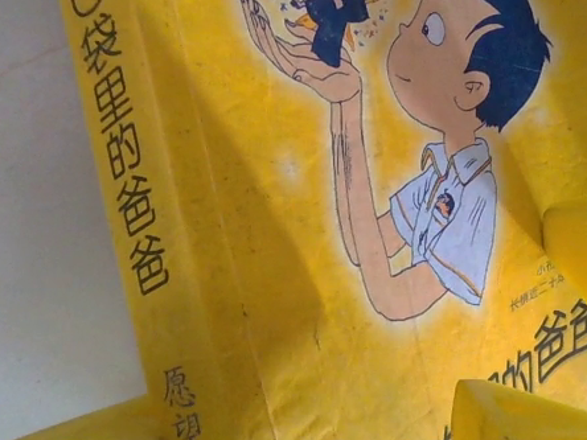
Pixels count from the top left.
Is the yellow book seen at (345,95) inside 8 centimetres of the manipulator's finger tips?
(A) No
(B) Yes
B
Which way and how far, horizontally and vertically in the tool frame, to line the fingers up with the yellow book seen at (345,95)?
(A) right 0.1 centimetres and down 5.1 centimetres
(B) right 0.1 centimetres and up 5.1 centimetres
B
